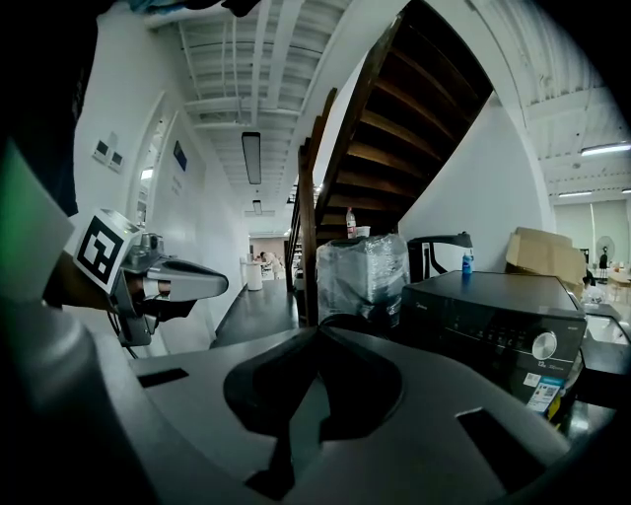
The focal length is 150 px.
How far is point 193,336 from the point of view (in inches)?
39.18

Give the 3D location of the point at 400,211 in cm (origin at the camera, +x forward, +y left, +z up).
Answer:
(184.6, -111.5, 57.3)

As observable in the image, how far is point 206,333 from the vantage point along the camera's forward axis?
1251mm

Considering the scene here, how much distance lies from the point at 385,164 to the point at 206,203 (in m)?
2.090

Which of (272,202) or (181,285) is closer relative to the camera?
(181,285)

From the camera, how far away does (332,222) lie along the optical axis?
1730 millimetres

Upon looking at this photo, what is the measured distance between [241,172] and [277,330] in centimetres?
278.5

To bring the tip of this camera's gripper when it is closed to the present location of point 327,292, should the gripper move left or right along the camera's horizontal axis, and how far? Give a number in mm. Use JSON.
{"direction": "right", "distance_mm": 74}

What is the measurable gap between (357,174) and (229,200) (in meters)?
2.610

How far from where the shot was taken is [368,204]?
1652 mm

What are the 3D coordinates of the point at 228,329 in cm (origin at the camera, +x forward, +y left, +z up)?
(170.9, 123.0, -103.6)

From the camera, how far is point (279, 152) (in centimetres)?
203.8

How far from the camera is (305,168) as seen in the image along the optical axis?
167.2cm

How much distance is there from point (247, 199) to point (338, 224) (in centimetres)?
318.0

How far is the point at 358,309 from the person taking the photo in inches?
34.73

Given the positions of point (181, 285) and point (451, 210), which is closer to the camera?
point (181, 285)

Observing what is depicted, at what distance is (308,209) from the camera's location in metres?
1.697

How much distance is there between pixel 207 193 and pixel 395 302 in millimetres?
2336

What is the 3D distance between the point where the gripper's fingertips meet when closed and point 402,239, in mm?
1070

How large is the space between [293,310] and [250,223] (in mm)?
3722

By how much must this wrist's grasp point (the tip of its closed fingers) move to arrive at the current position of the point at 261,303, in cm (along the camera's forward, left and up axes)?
(274.8, 116.3, -96.5)

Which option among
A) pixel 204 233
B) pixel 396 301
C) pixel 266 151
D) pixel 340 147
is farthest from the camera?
pixel 266 151

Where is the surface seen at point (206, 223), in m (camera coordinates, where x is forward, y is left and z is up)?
(1.613, 1.428, 0.384)

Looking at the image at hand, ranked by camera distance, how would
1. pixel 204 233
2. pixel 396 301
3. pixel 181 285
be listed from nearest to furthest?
1. pixel 181 285
2. pixel 396 301
3. pixel 204 233

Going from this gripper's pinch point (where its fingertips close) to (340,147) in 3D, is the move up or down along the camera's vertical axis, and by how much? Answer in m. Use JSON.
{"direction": "up", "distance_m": 0.899}

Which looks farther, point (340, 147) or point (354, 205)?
point (354, 205)

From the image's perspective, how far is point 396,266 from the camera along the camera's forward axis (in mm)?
897
